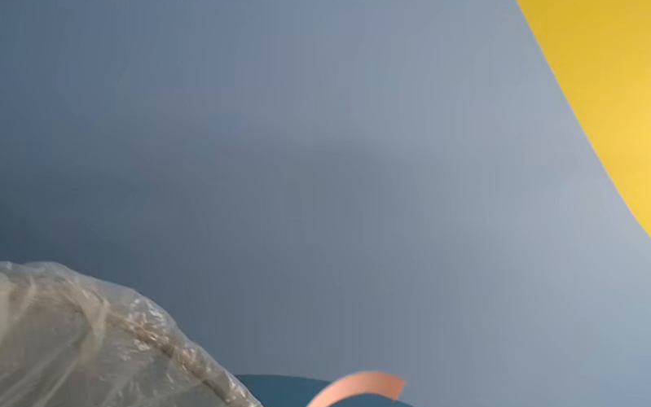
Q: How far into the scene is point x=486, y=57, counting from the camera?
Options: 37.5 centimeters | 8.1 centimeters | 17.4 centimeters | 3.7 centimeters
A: 37.5 centimeters
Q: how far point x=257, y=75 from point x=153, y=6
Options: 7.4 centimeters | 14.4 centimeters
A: 7.4 centimeters
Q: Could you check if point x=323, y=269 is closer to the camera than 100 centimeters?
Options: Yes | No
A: Yes
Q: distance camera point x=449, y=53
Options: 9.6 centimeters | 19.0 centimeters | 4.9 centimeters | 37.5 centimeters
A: 37.5 centimeters
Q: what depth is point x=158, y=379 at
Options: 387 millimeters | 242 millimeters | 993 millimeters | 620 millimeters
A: 242 millimeters
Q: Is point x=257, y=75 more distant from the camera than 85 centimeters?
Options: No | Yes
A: No
